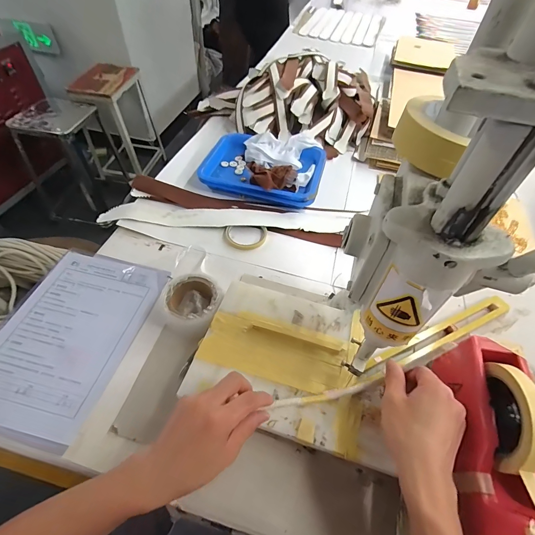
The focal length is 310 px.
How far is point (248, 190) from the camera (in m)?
0.747
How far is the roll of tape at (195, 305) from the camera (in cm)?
53.1
